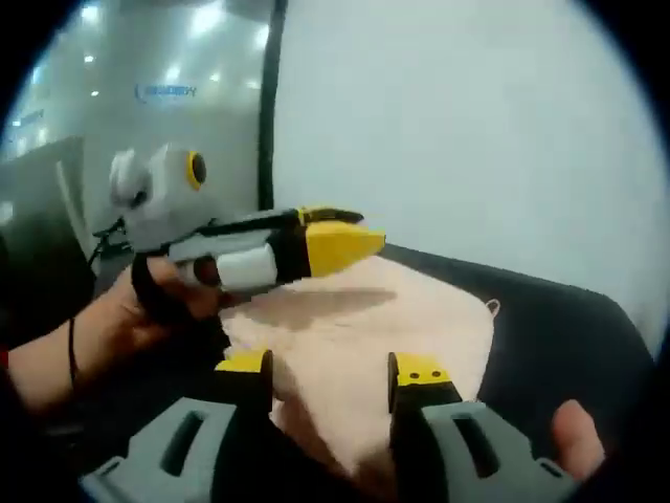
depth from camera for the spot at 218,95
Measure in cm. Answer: 59.7
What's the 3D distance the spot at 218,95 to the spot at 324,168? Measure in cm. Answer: 52.3
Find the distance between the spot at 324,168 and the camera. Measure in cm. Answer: 70.6
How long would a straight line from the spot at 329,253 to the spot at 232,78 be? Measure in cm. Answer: 94.2
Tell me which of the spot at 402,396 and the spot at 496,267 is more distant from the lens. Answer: spot at 496,267
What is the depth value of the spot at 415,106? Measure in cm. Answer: 46.1
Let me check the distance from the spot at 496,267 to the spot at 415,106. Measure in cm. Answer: 45.4
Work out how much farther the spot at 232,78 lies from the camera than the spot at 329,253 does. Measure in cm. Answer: 49.1
